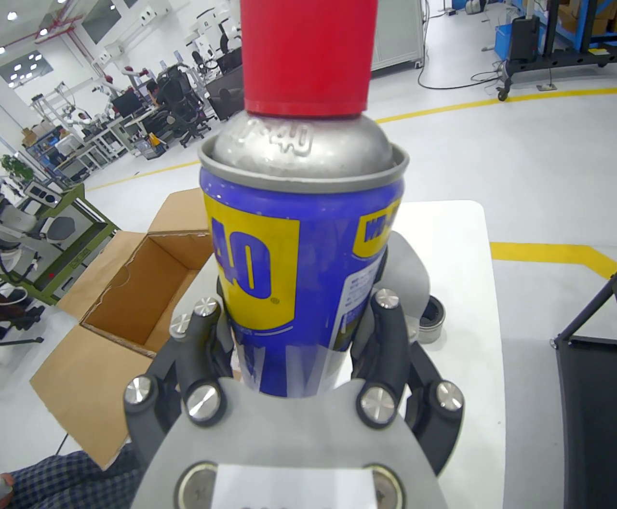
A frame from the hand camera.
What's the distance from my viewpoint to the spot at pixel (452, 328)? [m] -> In camera coordinates, the spot at pixel (452, 328) has a depth of 0.338 m.
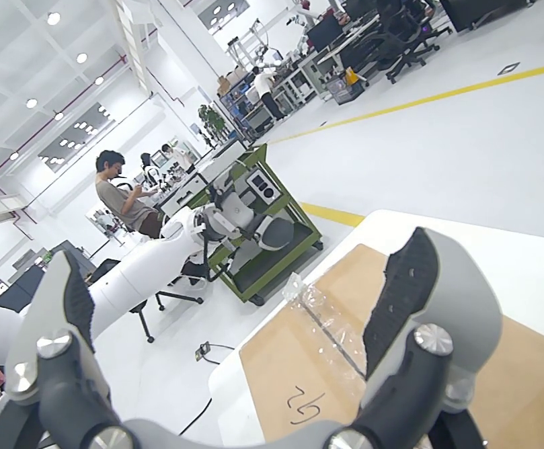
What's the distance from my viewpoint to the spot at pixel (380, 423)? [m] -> In camera coordinates, the spot at pixel (380, 423) has a depth of 0.060 m.
